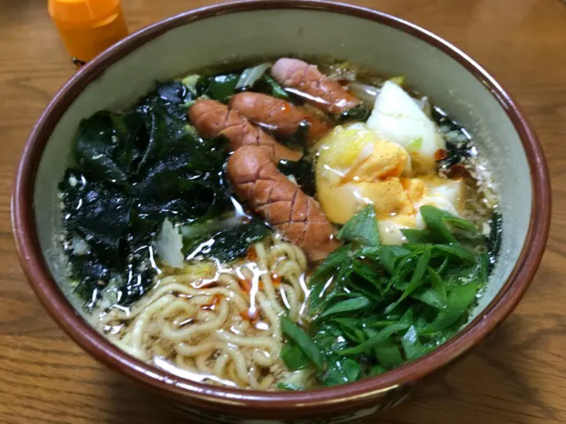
Would a ruler show the wakame seaweed seen at (x=136, y=190) as wider than 9 cm?
Answer: no
Work out how far the sliced sausage seen at (x=280, y=202) is from the camera's viewpoint. (in centimetres)
Answer: 27.7 cm
How far does the egg yolk seen at (x=376, y=182) extend at its longest (centimetres)?
Answer: 5.0 cm
